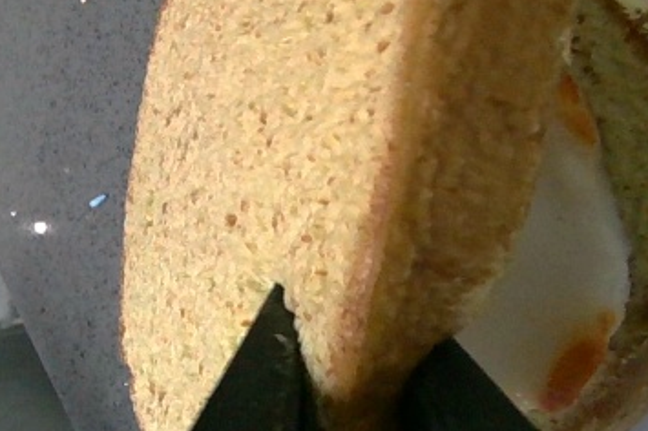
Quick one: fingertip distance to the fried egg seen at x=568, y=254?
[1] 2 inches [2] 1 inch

1

